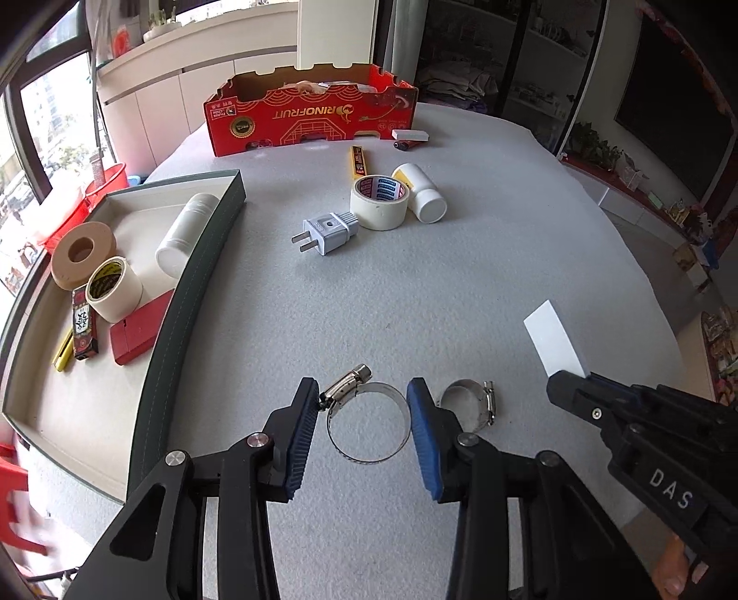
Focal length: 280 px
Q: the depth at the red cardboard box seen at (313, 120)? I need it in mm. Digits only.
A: 315
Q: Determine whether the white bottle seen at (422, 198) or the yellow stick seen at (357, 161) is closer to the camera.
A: white bottle
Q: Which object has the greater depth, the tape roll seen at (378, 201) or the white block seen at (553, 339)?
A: tape roll
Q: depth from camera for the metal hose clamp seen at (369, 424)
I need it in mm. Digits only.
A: 158
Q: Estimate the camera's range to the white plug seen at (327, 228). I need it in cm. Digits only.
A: 21.9
